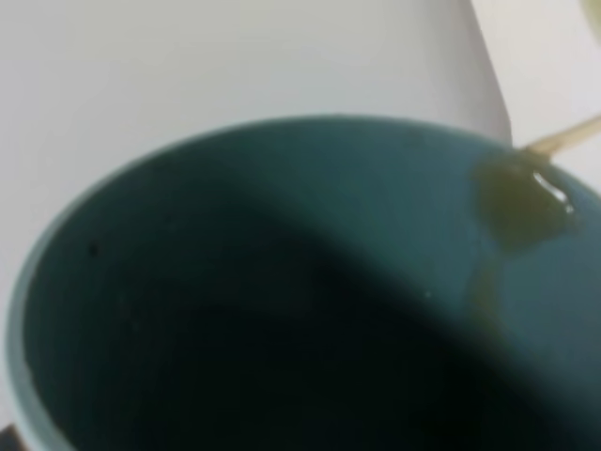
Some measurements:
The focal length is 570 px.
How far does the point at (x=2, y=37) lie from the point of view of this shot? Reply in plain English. Seen from the camera, the point at (x=2, y=37) lies at a depth of 10.7 inches.
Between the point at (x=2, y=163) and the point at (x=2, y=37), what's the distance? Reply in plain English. The real-world distance between the point at (x=2, y=163) and the point at (x=2, y=37) is approximately 2.4 inches.
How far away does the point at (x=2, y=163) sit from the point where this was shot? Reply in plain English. The camera is separated from the point at (x=2, y=163) by 10.8 inches.
